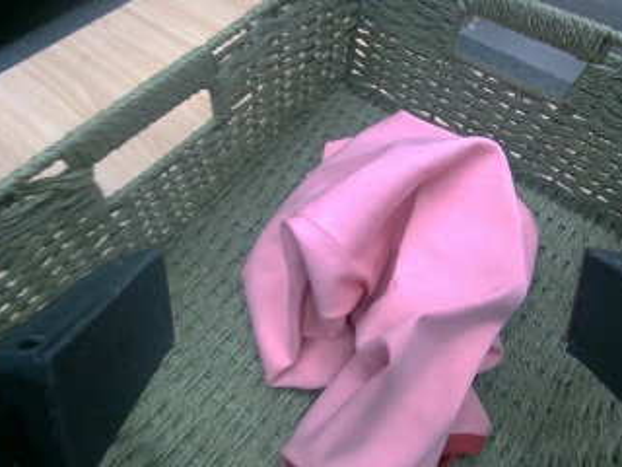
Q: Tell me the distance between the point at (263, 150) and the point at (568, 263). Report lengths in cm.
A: 23.2 cm
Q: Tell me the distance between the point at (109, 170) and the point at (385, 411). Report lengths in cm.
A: 27.1 cm
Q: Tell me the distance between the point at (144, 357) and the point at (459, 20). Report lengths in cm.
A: 27.9 cm
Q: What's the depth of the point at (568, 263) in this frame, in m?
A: 0.276 m
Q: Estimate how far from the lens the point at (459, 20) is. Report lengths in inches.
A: 10.6 in
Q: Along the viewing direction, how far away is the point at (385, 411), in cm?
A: 17.1 cm
